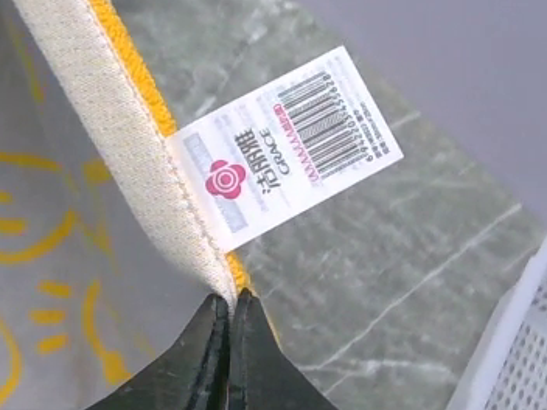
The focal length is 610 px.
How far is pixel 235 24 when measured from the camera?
63.7 centimetres

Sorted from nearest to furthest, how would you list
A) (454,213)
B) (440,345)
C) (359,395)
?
(359,395), (440,345), (454,213)

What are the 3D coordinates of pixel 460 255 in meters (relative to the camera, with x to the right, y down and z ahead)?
(0.190, 0.052, 0.624)

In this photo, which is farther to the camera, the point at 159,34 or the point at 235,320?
the point at 159,34

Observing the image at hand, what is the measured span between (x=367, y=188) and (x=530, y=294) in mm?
186

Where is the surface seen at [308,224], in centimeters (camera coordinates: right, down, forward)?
(3.2, 1.9, 57.5)

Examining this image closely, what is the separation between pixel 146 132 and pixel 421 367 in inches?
18.73

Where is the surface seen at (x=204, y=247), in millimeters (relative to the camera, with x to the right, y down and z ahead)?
(-17, 10, 145)

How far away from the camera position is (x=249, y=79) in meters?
0.616

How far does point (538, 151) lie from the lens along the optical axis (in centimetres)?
63.0

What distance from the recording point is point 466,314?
0.598 meters

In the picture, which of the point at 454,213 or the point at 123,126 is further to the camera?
the point at 454,213

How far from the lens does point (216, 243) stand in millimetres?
147

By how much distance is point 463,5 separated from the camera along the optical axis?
575 millimetres

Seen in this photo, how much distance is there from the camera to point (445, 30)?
0.601 metres

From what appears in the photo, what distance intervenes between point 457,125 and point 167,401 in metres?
0.633

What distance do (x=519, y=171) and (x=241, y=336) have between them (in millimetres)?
615

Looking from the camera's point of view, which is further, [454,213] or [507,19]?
[454,213]

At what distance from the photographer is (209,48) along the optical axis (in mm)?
613

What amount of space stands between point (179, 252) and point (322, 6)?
57.3 centimetres

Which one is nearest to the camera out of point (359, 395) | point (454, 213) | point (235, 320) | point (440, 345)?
point (235, 320)

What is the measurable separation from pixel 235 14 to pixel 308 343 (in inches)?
13.59

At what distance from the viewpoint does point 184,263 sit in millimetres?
149
